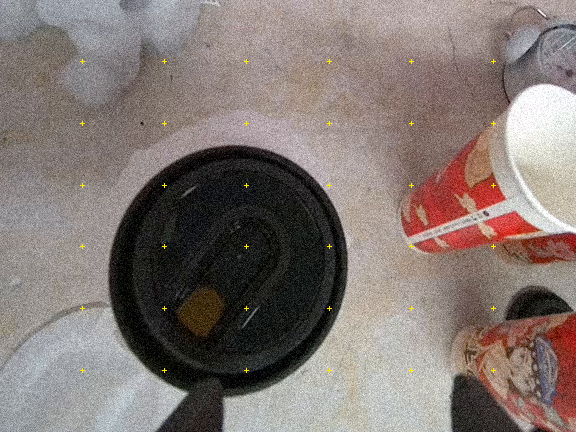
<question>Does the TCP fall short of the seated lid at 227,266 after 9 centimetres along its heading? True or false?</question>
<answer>False</answer>
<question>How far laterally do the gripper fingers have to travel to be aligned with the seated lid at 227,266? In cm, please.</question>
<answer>I'd say 3.9 centimetres left.</answer>
